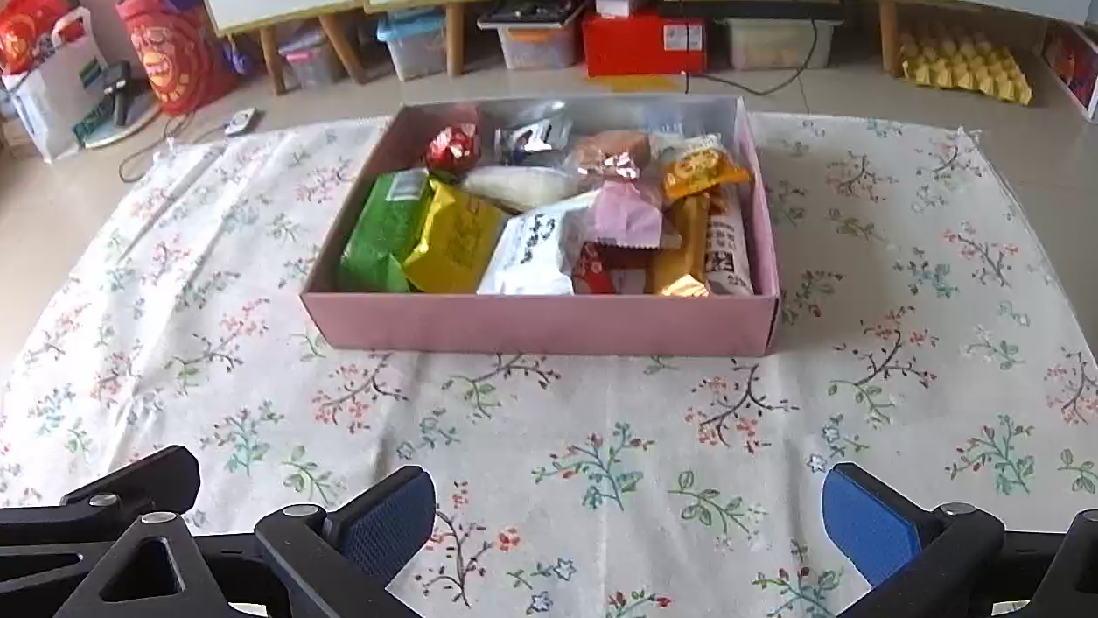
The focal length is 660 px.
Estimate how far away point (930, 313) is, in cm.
34.9
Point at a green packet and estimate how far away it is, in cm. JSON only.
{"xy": [388, 227], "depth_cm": 34.7}
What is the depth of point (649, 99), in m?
0.44
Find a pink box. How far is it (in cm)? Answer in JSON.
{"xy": [364, 321], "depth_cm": 32.9}
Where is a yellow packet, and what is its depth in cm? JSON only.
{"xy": [461, 227], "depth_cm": 35.2}
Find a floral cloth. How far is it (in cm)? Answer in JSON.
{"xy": [621, 503], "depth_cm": 28.5}
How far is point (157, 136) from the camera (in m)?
1.24
